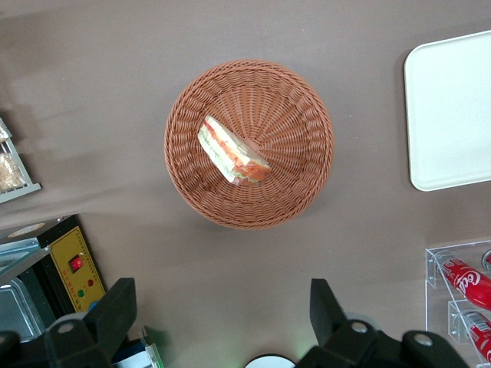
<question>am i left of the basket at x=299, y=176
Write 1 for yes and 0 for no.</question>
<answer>1</answer>
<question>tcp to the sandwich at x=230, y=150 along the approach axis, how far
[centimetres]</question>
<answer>~31.9 centimetres</answer>
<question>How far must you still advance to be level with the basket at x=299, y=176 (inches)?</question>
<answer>~15.9 inches</answer>
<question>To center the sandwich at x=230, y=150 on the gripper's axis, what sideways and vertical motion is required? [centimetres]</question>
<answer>left 1.3 centimetres; up 5.9 centimetres</answer>
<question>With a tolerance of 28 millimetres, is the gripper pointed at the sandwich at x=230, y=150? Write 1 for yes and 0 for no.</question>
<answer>0</answer>
